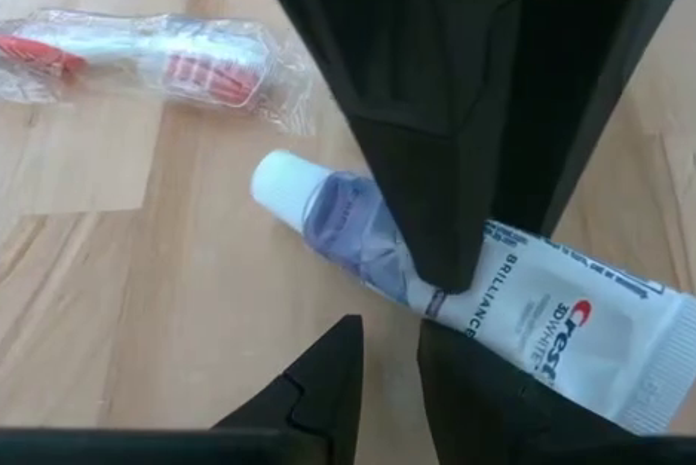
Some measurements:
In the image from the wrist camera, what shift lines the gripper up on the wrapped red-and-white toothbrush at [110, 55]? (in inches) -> Left by 3.8 inches, then up by 2.4 inches
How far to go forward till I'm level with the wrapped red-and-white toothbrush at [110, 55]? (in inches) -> About 3.3 inches
